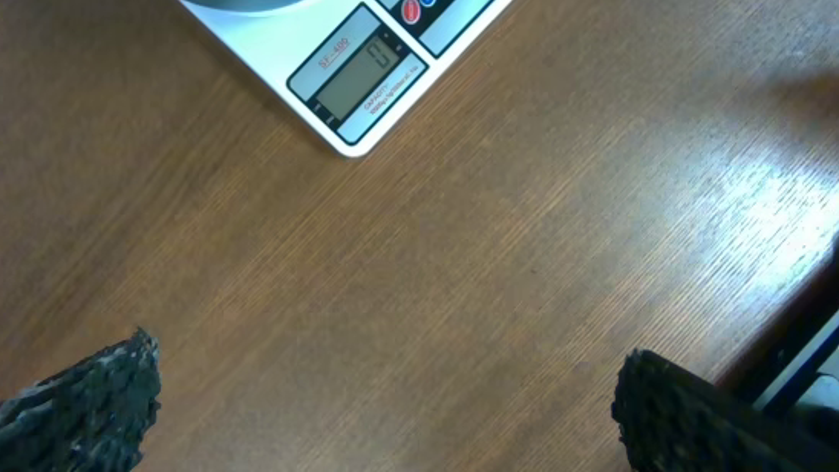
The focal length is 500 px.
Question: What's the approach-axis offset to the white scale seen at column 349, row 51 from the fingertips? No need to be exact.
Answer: ~23 cm

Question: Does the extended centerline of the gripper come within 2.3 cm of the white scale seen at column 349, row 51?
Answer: no

